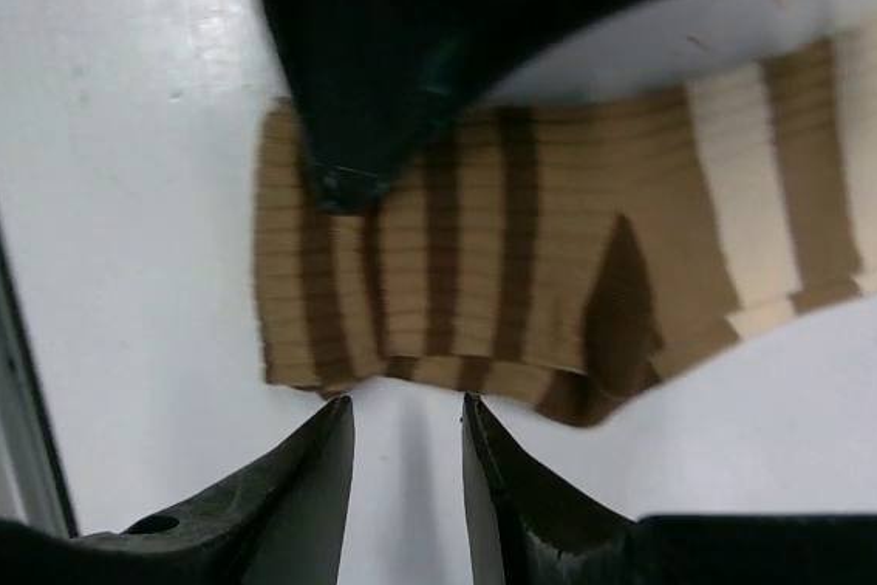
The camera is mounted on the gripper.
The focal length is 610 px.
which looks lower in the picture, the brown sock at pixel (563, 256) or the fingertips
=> the fingertips
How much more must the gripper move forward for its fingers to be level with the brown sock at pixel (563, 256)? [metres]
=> approx. 0.063 m
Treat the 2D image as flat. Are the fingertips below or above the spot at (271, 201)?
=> below
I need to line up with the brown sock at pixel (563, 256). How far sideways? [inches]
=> 1.9 in right
